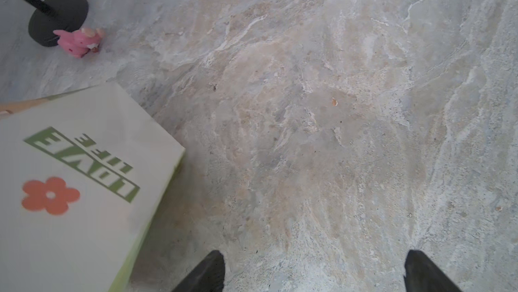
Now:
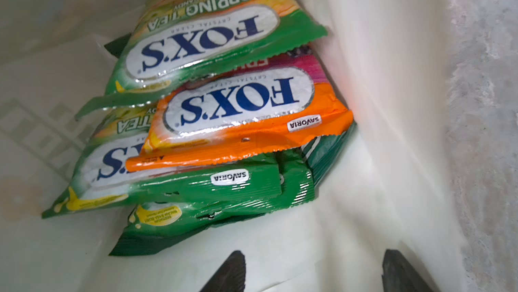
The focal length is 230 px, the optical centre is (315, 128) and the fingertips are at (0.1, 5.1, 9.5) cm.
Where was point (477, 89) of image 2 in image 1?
[303, 121]
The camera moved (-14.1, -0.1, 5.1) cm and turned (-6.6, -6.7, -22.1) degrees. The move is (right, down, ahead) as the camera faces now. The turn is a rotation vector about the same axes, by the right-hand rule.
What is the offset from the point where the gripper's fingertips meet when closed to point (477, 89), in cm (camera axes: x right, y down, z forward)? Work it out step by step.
Match in image 1: (303, 121)
Lens distortion: small
With the camera's turn undone = (303, 121) rotated by (6.6, 6.7, 22.1) degrees = (338, 96)
Disparity in x = 338 - 477 = -139 px
Pixels from centre = 338 - 315 = 23 px
Depth = (focal length × move right - pixels from centre × move ahead) / disparity = (230 × (-14.1) - 23 × 5.1) / (-139) = (-3243 - 117.3) / (-139) = -3360.3 / (-139) = 24.2 cm
Right of the camera ≈ 17.2 cm
Down from the camera ≈ -3.9 cm
Offset = (right, down, depth) - fingertips = (17.2, -3.9, 24.2) - (0.1, 5.1, 9.5) = (17.1, -9.0, 14.7) cm
Is that point where the fingertips would close? no
